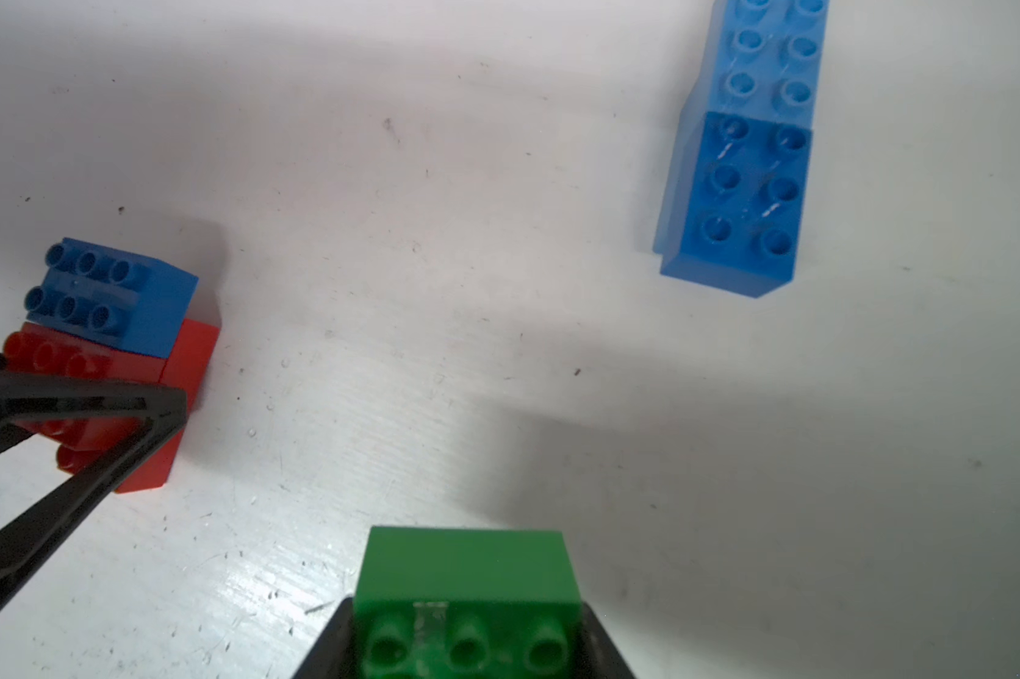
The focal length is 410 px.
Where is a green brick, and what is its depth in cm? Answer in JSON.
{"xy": [466, 598], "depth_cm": 7.3}
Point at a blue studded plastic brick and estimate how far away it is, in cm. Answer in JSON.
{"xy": [112, 296], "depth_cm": 13.6}
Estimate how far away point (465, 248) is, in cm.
15.8
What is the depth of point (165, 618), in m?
0.161
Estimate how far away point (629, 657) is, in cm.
13.7
